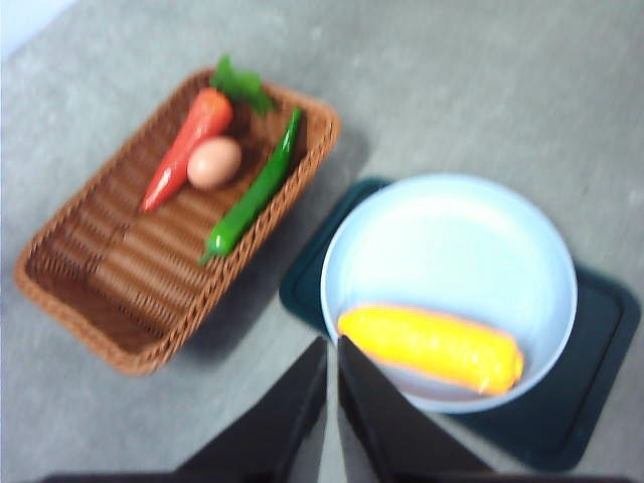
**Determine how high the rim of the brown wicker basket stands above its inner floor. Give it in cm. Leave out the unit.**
5.6

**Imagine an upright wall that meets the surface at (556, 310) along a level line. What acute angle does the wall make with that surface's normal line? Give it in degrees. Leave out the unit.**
50

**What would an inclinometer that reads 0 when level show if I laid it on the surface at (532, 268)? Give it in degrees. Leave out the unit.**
29

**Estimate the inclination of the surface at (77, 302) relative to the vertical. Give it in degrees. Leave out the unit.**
20

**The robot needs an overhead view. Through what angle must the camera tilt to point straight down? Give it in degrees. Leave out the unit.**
32

